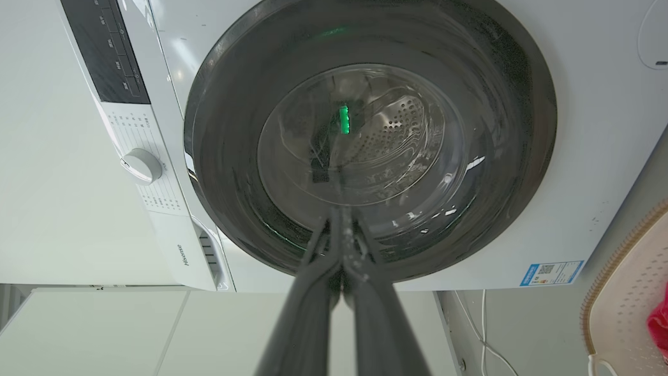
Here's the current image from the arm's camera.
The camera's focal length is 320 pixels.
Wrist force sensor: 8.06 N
Q1. please estimate depth for pixel column 590, row 301
Roughly is fine. Tell me briefly.
A1. Maybe 0.44 m.

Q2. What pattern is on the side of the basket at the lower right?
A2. Rows of small holes

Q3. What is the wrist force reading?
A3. 8.06 N

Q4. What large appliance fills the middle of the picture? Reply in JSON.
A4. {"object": "washing machine"}

Q5. Quick one: depth of pixel column 106, row 330? Roughly is fine. Tell me briefly.
A5. About 1.39 m.

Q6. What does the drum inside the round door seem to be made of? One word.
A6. Metal

Q7. How far is pixel column 590, row 301 from the basket at column 638, row 303? Roughly is fine. Tell me briefly.
A7. Roughly 0.07 m.

Q8. Quick one: depth of the basket at column 638, row 303? Roughly is fine. Answer in a sentence.
A8. I'd say 0.42 m.

